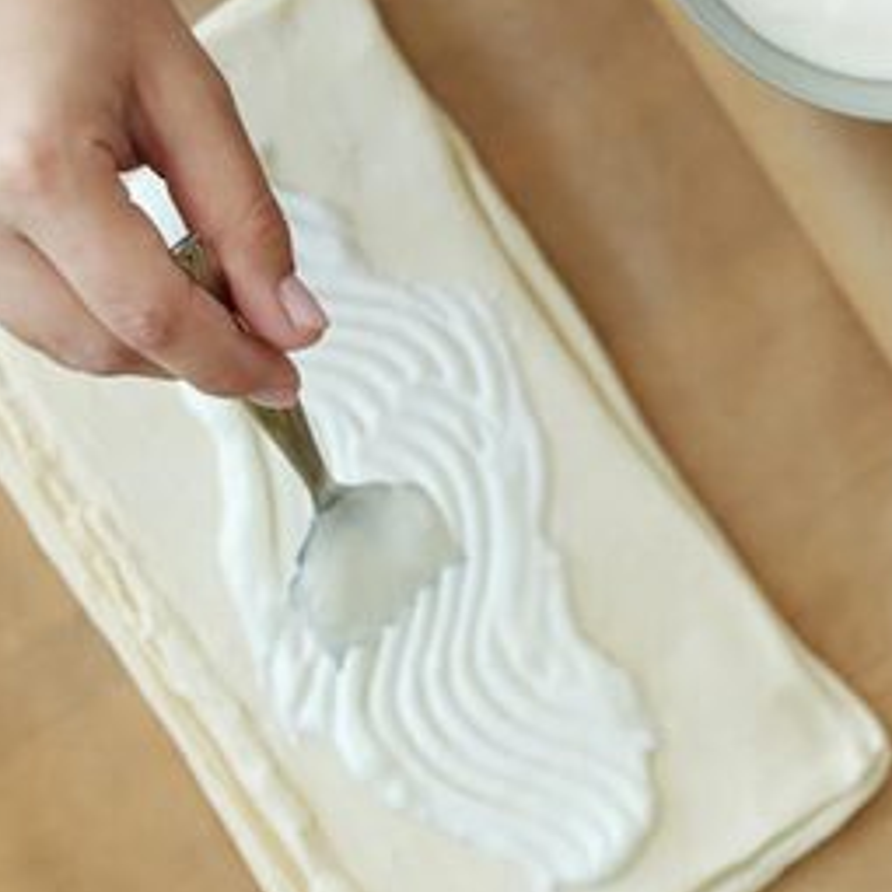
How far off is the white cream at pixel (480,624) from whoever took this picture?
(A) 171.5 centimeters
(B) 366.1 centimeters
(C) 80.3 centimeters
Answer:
(C) 80.3 centimeters
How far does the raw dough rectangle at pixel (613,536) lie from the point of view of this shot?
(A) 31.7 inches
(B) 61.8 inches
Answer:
(A) 31.7 inches
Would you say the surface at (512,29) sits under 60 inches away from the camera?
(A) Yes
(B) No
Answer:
(A) Yes
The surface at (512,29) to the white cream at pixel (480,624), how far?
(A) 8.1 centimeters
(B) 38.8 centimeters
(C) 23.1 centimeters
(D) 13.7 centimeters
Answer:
(D) 13.7 centimeters
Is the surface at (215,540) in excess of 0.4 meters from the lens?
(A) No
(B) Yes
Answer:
(B) Yes
